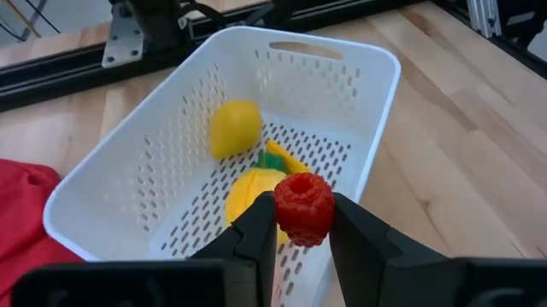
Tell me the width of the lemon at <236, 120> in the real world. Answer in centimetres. about 4.3 cm
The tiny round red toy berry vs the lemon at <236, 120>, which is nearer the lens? the tiny round red toy berry
